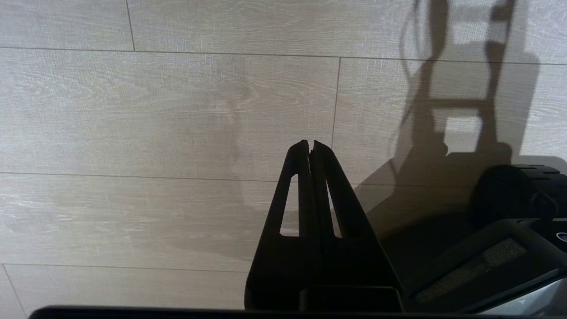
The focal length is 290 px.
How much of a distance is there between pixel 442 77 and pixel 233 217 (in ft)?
1.285

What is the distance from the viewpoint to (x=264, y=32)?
1.264 ft

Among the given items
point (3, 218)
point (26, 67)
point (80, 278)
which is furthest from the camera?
point (80, 278)

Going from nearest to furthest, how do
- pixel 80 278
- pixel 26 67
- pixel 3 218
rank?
1. pixel 26 67
2. pixel 3 218
3. pixel 80 278

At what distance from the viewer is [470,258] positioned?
0.293 meters

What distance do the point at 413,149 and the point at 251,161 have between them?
9.97 inches

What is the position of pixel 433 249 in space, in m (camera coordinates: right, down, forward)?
(0.231, 0.137, 0.444)

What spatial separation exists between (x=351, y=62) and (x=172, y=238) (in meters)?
0.425

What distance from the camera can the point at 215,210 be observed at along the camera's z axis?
0.497 meters

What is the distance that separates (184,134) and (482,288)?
0.414m

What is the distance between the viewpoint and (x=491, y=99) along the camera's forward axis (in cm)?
41.3

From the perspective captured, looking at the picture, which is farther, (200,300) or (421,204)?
(200,300)

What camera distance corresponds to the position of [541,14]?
370mm

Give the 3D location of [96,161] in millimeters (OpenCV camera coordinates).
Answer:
(-306, 0, 467)

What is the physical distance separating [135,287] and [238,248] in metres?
0.241

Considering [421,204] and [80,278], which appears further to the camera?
[80,278]

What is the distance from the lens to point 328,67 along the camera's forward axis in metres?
0.402

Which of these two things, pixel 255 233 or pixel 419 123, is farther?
pixel 255 233

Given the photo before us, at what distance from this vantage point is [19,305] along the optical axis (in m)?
0.602

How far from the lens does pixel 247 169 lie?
0.465 metres

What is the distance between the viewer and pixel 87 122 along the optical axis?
441mm

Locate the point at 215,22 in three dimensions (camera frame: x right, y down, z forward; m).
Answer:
(-0.092, -0.185, 0.382)

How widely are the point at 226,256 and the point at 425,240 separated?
1.142ft
